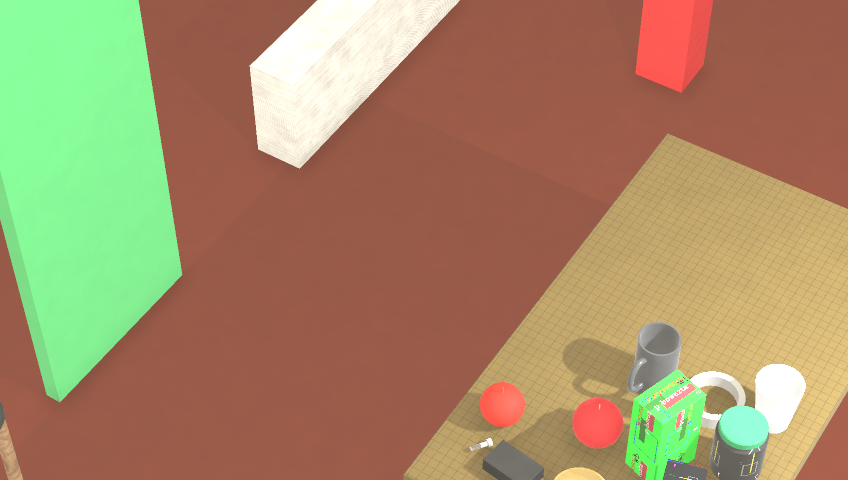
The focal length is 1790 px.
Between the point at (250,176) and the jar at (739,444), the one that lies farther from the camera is the point at (250,176).
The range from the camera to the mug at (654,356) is 2.80 meters.
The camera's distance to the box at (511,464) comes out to 2.76 meters.
